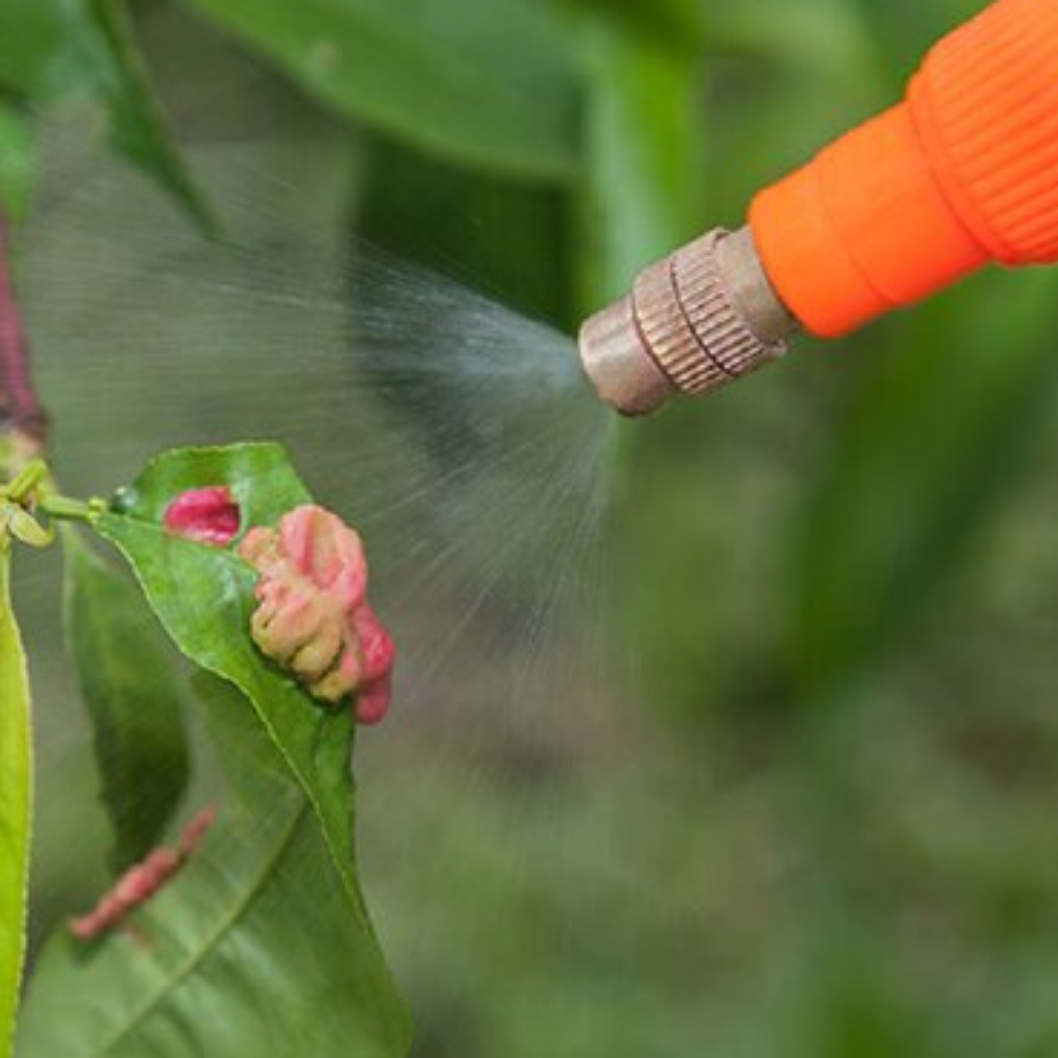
Depth reading at the deformed leaf bud at (320,610)?
14.9 inches
Next: pixel (424,636) or pixel (846,179), which is closer to the camera?
pixel (846,179)
Checking: how far is the spray nozzle at (685,326) from my camera right now?
15.5 inches
Using depth, how far is the spray nozzle at (685,326) from the deformed leaf bud at (320,610)?
2.0 inches
i need the depth for pixel (76,133)
19.9 inches
How far is pixel (139,245) from pixel (76,133)?
0.7 inches
Depth reading at pixel (139,245)?
19.8 inches
Now find how far pixel (424,636) is from pixel (846,179).
3.9 inches
